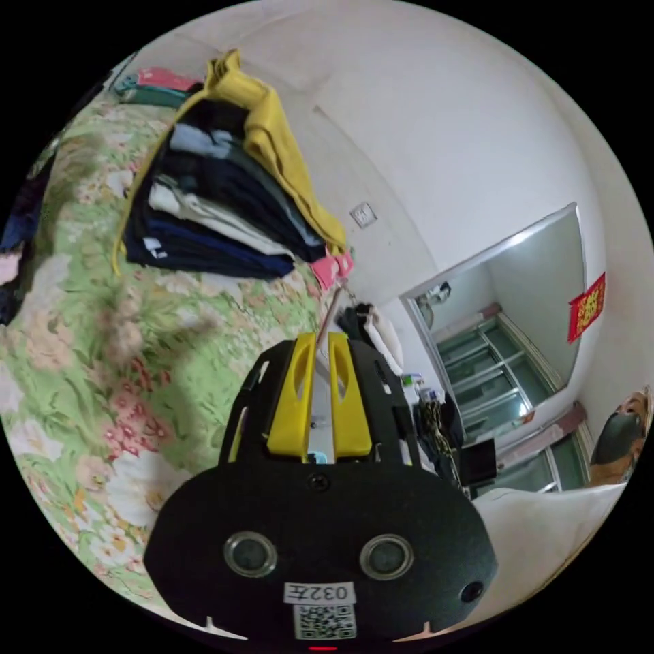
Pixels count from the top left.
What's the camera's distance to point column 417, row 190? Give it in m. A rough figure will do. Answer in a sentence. The z-distance from the camera to point column 417, row 190 is 0.71 meters.
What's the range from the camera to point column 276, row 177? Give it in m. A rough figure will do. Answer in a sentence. Point column 276, row 177 lies at roughly 0.21 meters from the camera.
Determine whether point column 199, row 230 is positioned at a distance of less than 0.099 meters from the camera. no
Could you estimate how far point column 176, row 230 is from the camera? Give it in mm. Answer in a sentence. The camera is separated from point column 176, row 230 by 212 millimeters.
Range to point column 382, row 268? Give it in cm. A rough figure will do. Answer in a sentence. The estimated depth of point column 382, row 268 from the camera is 96 centimeters.
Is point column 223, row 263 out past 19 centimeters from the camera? yes
